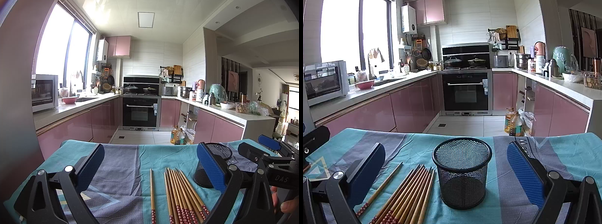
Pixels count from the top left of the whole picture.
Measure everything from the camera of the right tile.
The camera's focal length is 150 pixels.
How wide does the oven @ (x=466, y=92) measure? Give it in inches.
32.6 in
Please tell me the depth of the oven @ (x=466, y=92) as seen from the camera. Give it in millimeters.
2479 mm
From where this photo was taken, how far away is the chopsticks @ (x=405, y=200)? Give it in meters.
0.224 m
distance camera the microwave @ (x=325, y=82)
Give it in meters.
0.724 m
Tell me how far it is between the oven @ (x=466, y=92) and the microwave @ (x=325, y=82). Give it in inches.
82.0 in
